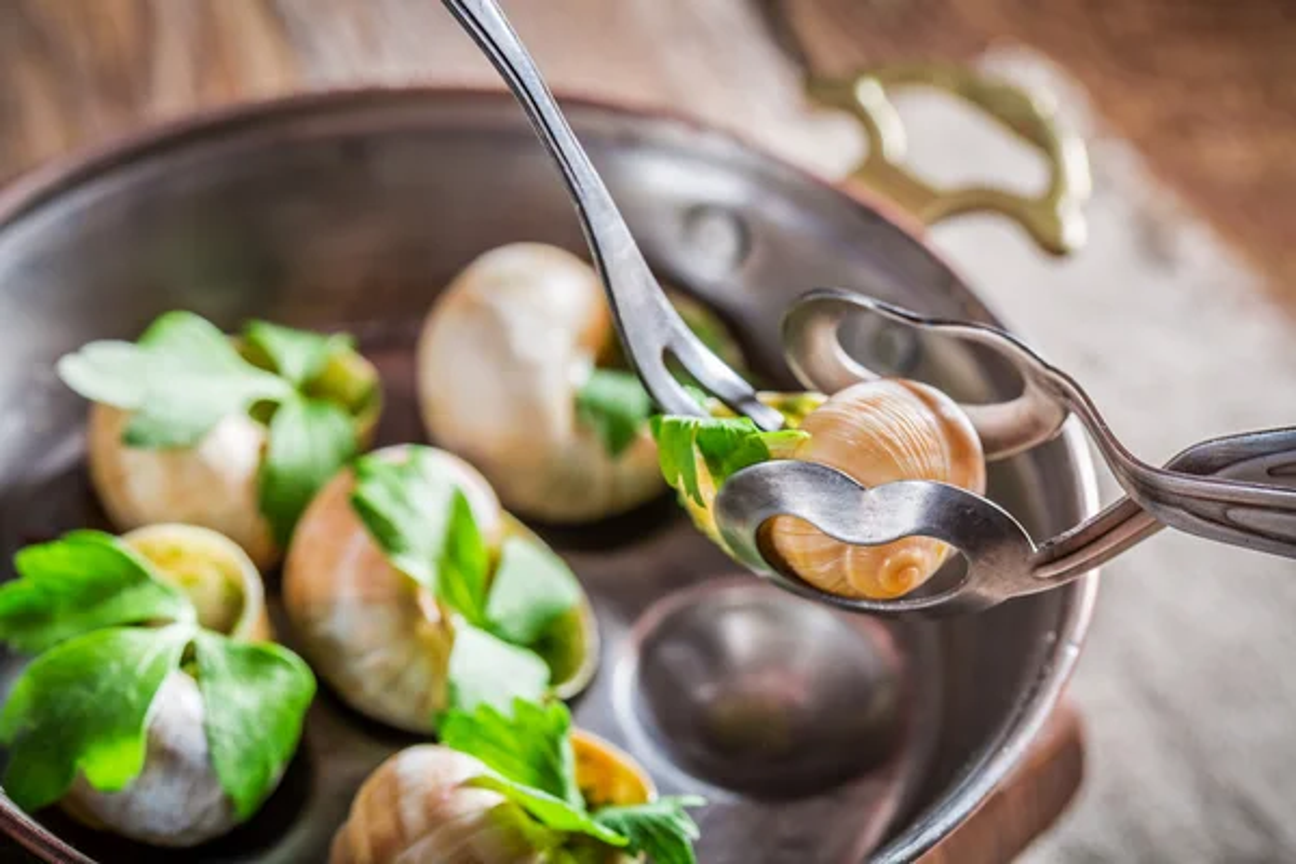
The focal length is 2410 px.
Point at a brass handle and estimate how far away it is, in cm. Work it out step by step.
Pixel: (999, 106)
Edge pixels: (811, 83), (1087, 199)
Size in pixels = sqrt((1087 - 811)^2 + (199 - 83)^2) = 299 px
Real size: about 4.6 cm
Distance from the camera = focal length * real size / size in pixels = 2410 * 4.6 / 299 = 37.1 cm
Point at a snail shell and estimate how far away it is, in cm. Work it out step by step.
Pixel: (178, 703)
Edge pixels: (152, 843), (214, 532)
Size in pixels = sqrt((214 - 152)^2 + (843 - 532)^2) = 317 px
Real size: about 4.0 cm
Distance from the camera = focal length * real size / size in pixels = 2410 * 4.0 / 317 = 30.4 cm
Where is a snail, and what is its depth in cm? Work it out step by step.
Pixel: (538, 383)
Edge pixels: (478, 258), (603, 517)
Size in pixels = sqrt((603 - 478)^2 + (517 - 258)^2) = 288 px
Real size: about 4.2 cm
Distance from the camera = focal length * real size / size in pixels = 2410 * 4.2 / 288 = 35.1 cm
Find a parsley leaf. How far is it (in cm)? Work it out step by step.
Pixel: (171, 381)
Edge pixels: (59, 374), (290, 387)
Size in pixels = sqrt((290 - 59)^2 + (387 - 374)^2) = 231 px
Real size: about 3.2 cm
Distance from the camera = focal length * real size / size in pixels = 2410 * 3.2 / 231 = 33.4 cm
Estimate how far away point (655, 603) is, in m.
0.35
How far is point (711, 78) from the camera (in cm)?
47.3
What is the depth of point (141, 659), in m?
0.29
